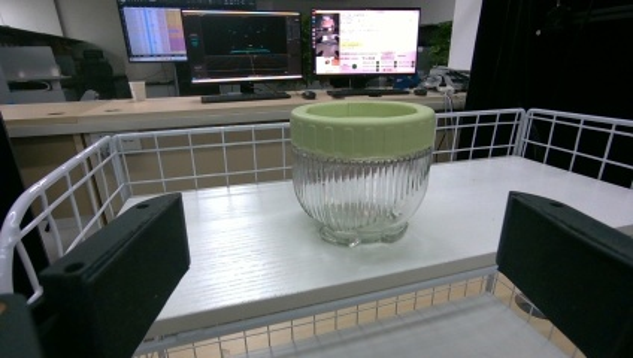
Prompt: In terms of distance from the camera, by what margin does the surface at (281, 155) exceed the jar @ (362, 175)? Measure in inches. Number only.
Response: 54.1

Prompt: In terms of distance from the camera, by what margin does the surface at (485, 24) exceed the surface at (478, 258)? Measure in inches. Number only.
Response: 41.6

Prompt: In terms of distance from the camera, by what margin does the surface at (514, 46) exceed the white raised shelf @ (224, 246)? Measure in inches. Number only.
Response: 39.0

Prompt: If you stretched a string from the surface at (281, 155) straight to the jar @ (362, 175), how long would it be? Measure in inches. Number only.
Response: 54.8

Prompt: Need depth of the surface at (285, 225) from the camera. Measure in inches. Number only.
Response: 8.2

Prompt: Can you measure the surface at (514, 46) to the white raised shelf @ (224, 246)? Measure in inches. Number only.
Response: 53.6

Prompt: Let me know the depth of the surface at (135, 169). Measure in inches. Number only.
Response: 52.7

